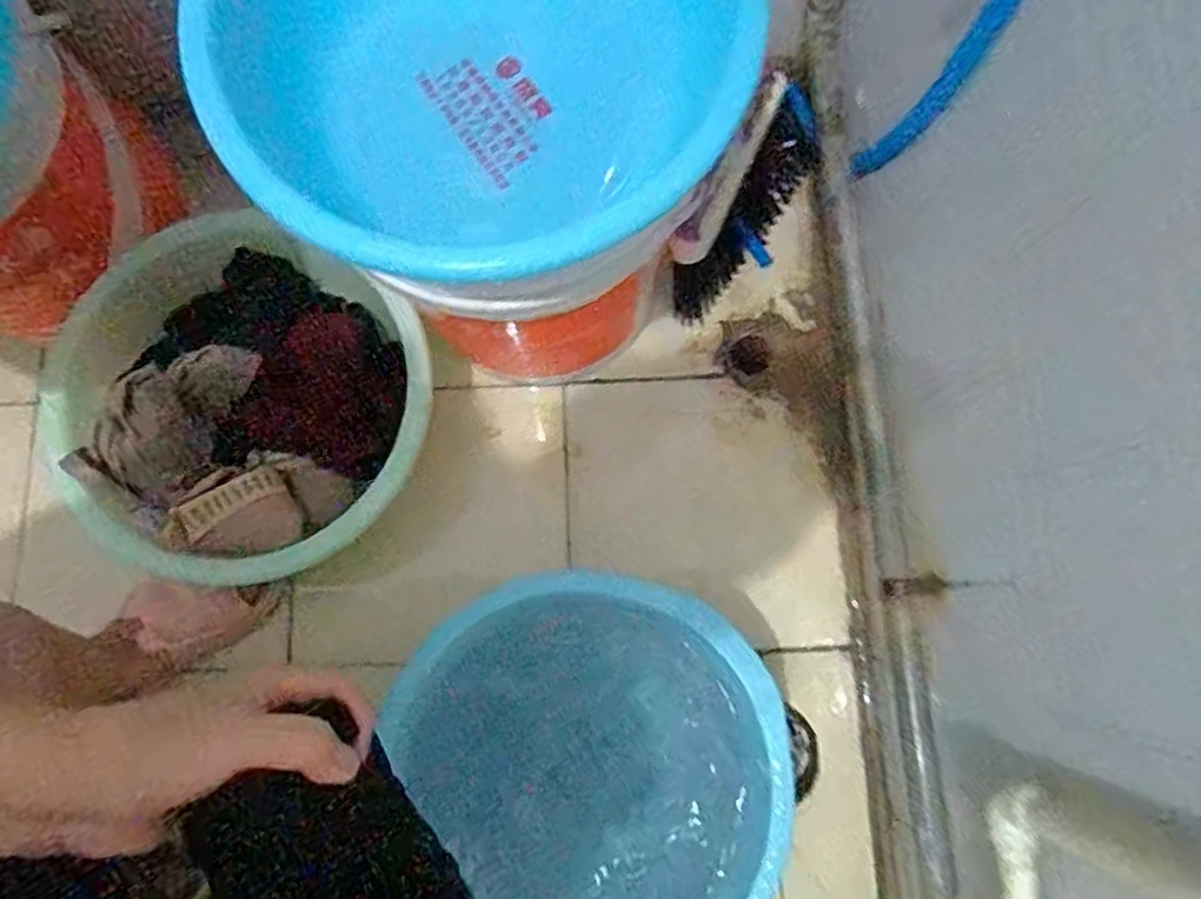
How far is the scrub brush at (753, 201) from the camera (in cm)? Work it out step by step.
Opposite edges: (814, 111), (683, 323)
Actual size across the view ≈ 27.3 cm
Size in pixels = √((814 − 683)² + (323 − 111)²) = 249 px
Focal length ≈ 730 px
Distance = focal length × actual size / size in pixels = 730 × 27.3 / 249 = 80.0 cm
